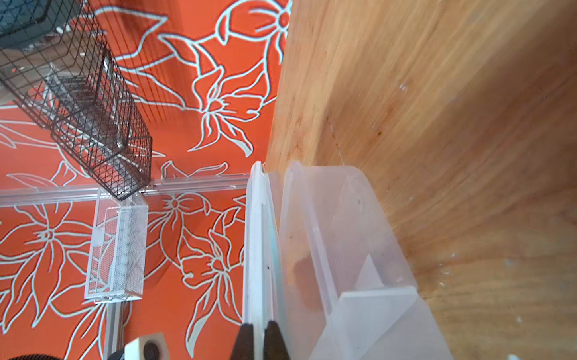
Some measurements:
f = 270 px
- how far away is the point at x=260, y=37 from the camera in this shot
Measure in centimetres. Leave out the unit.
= 45.9
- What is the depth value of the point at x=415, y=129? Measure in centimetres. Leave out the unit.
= 15.7
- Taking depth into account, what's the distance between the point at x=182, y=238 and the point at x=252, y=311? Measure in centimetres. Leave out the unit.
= 74.6
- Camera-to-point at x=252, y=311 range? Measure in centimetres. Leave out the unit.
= 9.8
